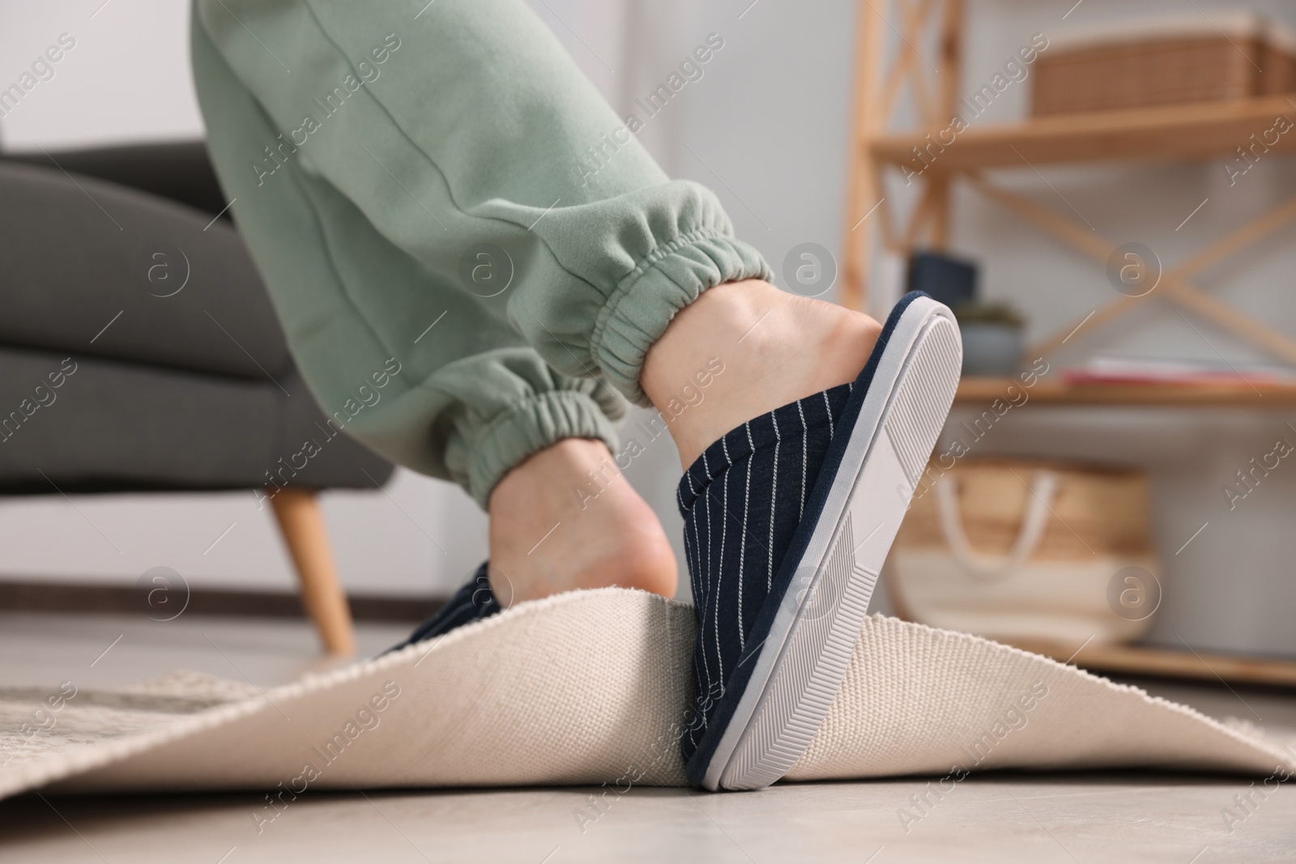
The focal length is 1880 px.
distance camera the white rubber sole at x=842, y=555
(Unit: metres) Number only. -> 0.860
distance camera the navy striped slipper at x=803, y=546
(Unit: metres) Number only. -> 0.854
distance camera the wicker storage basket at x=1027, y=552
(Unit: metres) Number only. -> 2.082
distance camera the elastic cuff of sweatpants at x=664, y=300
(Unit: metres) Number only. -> 0.900
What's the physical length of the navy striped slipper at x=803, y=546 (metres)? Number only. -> 0.247
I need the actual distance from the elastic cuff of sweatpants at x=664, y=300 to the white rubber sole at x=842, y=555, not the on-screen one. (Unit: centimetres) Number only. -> 15.0
